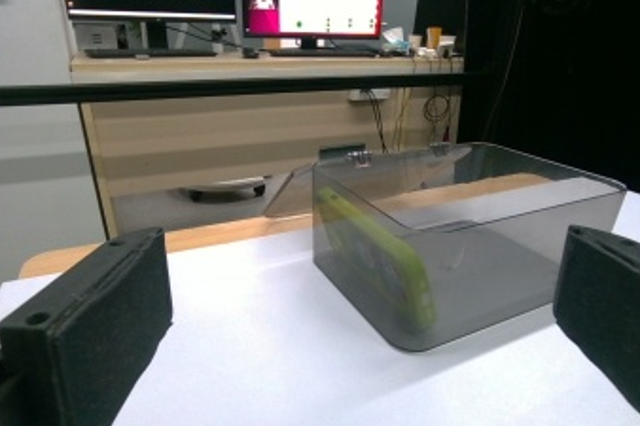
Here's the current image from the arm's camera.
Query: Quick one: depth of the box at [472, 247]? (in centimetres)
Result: ~27.2 centimetres.
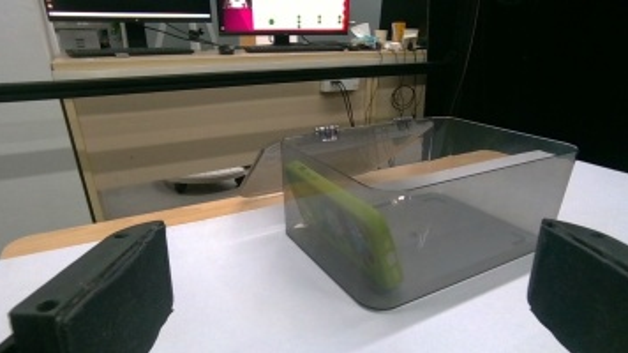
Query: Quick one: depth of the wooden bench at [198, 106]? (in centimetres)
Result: ~137.1 centimetres.
